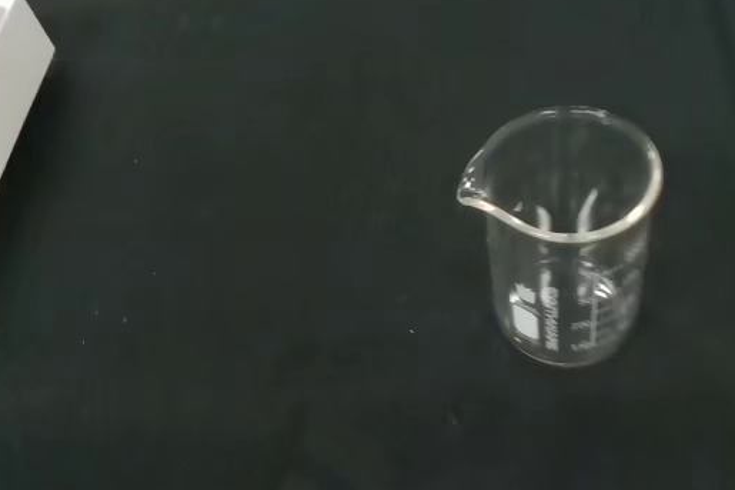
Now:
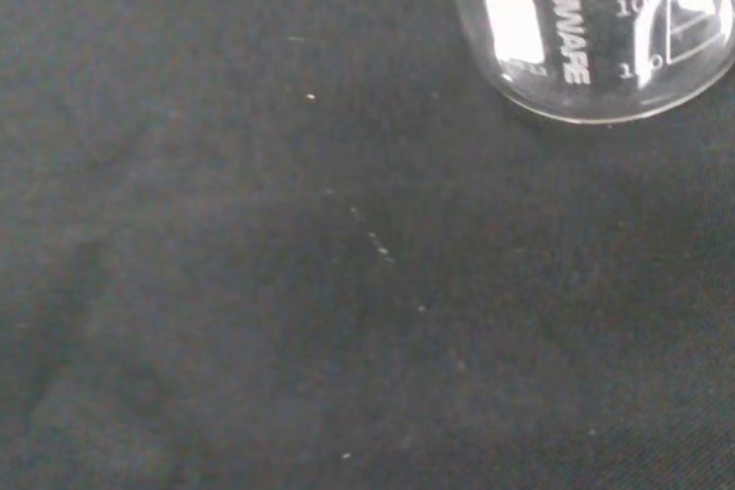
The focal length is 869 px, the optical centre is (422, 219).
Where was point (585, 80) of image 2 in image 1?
[555, 348]
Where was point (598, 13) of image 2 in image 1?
[563, 326]
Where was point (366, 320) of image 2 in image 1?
[445, 456]
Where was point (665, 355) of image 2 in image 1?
[585, 482]
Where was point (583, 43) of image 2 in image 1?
[556, 335]
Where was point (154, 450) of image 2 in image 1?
out of view
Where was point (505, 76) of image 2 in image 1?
[517, 339]
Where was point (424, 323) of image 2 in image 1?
[474, 459]
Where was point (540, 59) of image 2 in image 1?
[535, 337]
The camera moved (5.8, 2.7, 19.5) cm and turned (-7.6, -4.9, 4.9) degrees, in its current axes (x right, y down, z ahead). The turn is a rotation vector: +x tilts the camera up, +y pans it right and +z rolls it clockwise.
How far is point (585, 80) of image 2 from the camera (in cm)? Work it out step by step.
Match in image 1: (555, 348)
Lens distortion: small
Without the rotation = (555, 348) rotated by (7.6, 4.9, -4.9) degrees = (636, 218)
Disparity in y = 218 - 80 = 138 px
Pixels from centre = 218 - 219 = -1 px
Depth = (focal length × move down - pixels from centre × move ahead) / disparity = (869 × 2.7 - (-1) × 19.5) / 138 = (2346.3 - (-19.5)) / 138 = 2365.8 / 138 = 17.1 cm
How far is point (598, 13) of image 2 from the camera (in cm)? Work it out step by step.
Match in image 1: (563, 326)
Lens distortion: small
Without the rotation = (563, 326) rotated by (7.6, 4.9, -4.9) degrees = (643, 195)
Disparity in y = 195 - 13 = 182 px
Pixels from centre = 195 - 219 = -24 px
Depth = (focal length × move down - pixels from centre × move ahead) / disparity = (869 × 2.7 - (-24) × 19.5) / 182 = (2346.3 - (-468)) / 182 = 2814.3 / 182 = 15.5 cm
